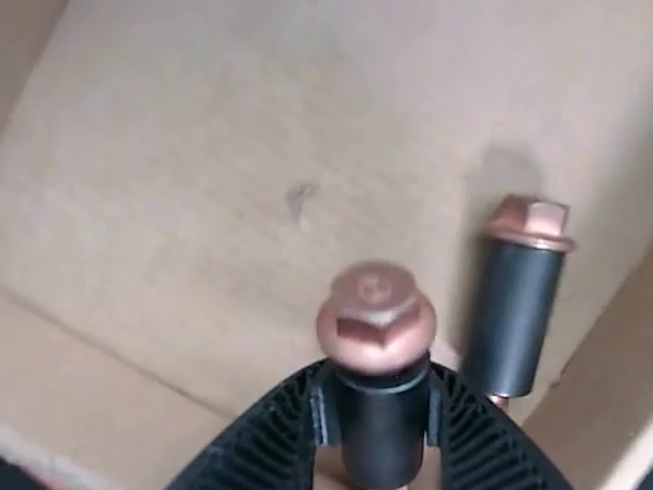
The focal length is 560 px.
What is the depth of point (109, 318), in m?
0.15
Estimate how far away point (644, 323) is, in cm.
12.8
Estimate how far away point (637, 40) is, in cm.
13.5
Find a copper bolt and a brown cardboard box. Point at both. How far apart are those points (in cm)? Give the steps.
Copper bolt: at (532, 222), depth ~ 13.1 cm
Brown cardboard box: at (168, 129), depth ~ 14.1 cm
Offset across the image ~ 9.2 cm
Depth offset = 14.1 - 13.1 = 1.0 cm
Distance = sqrt(offset across the image**2 + depth offset**2) = sqrt(9.2**2 + 1.0**2) = 9.3 cm
